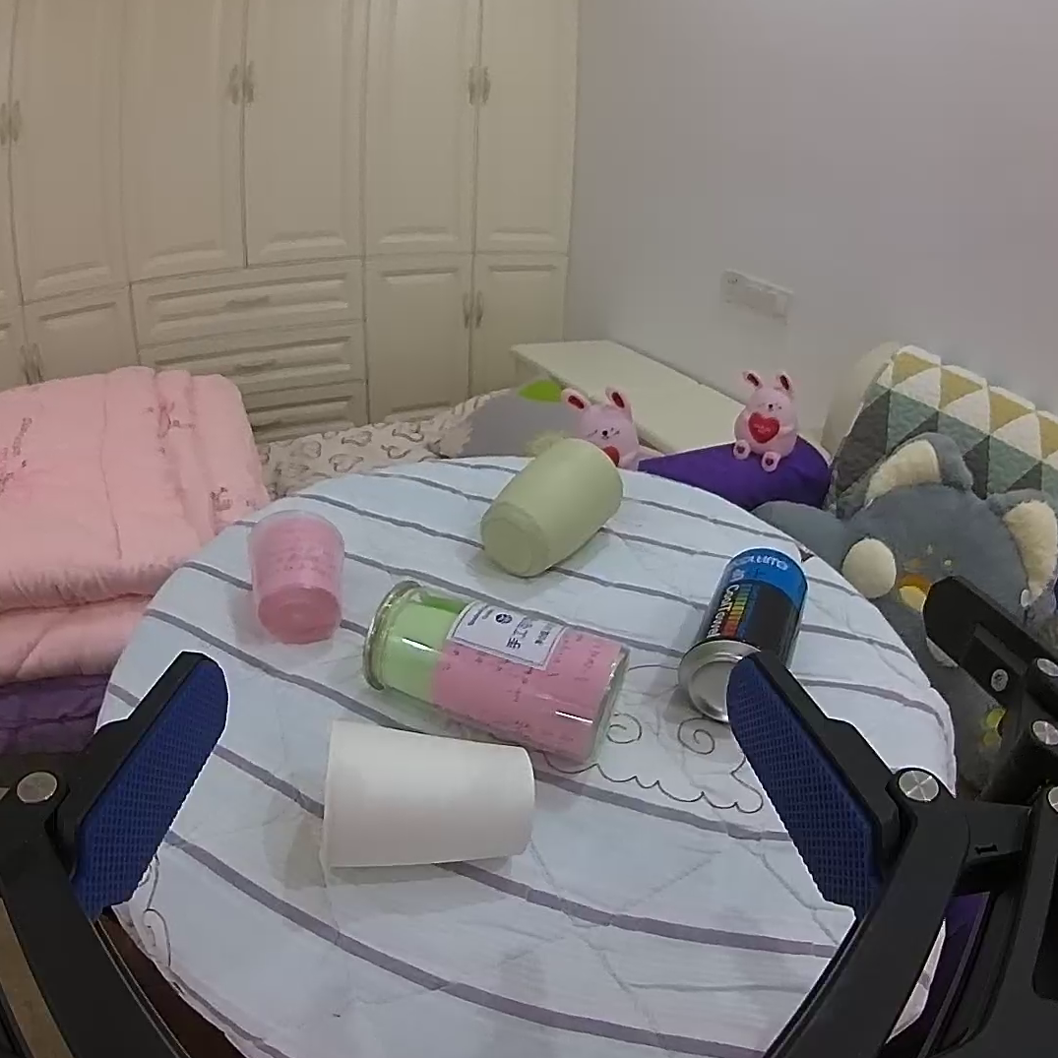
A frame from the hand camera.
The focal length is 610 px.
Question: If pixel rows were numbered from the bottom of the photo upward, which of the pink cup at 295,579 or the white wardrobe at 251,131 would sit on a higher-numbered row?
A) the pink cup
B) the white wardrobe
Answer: B

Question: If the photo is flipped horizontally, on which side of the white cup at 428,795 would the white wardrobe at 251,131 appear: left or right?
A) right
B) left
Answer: A

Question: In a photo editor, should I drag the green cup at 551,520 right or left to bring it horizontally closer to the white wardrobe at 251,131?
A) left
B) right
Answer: A

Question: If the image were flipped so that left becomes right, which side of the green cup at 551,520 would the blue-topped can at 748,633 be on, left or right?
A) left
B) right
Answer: A

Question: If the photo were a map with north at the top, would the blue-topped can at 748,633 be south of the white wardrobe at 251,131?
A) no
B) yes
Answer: B

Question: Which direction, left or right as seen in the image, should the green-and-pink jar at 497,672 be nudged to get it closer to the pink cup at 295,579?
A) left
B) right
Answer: A

